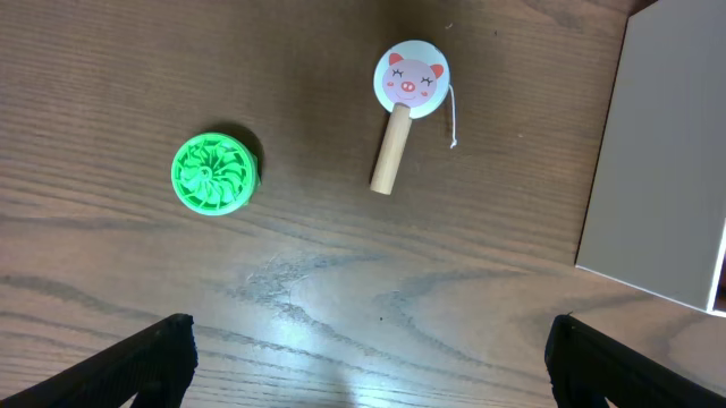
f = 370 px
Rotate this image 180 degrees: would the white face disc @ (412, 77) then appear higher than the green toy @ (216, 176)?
no
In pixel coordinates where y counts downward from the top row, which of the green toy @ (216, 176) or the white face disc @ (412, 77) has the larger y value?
the green toy
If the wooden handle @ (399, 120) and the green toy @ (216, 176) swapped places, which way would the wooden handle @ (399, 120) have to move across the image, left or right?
left
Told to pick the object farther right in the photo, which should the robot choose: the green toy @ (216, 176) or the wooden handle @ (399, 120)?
the wooden handle
